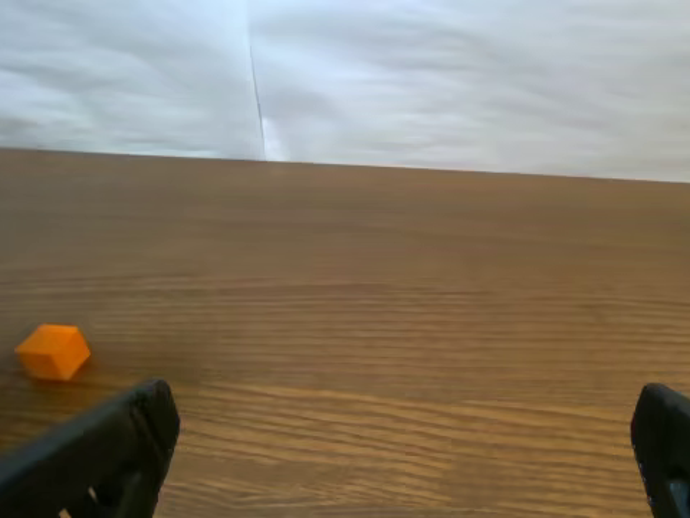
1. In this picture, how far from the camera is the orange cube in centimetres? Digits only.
31.2
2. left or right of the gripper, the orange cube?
left
